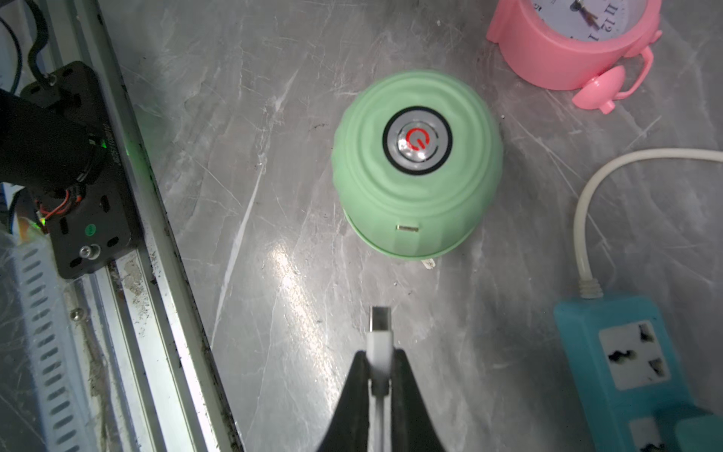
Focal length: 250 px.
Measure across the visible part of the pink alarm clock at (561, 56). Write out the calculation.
True size ≈ 12.2 cm
Edges: (503, 56), (652, 56)
Apparent size = 652 − 503 = 149 px
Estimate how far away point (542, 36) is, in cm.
18.8
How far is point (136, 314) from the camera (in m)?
0.219
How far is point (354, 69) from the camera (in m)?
0.244
